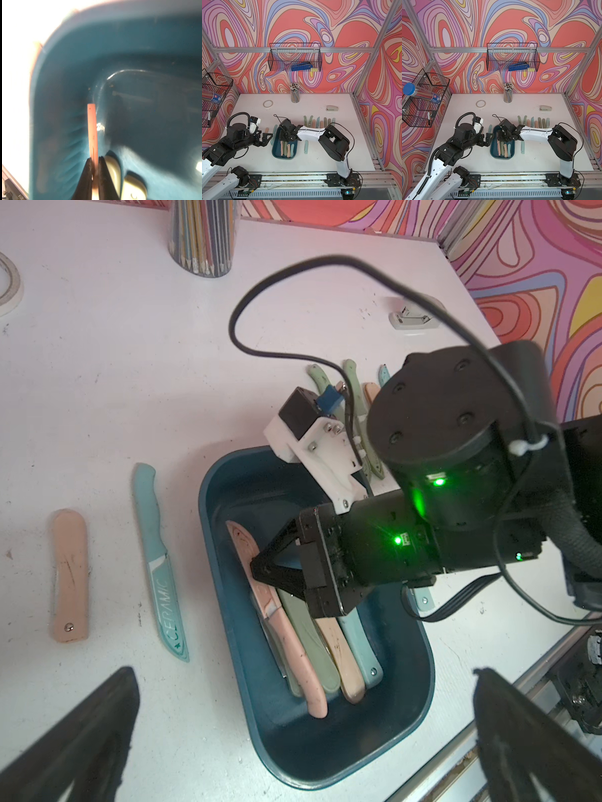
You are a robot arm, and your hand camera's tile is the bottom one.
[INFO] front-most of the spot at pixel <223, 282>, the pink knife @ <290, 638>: The pink knife @ <290, 638>.
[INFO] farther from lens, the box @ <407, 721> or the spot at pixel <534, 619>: The spot at pixel <534, 619>.
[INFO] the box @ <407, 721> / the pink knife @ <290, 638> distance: 0.108 m.
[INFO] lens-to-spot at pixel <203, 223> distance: 0.387 m.
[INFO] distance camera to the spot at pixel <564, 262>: 0.596 m.
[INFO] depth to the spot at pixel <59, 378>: 0.325 m.
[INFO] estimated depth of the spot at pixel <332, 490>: 0.231 m.
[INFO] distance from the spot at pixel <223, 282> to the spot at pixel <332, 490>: 0.366 m.
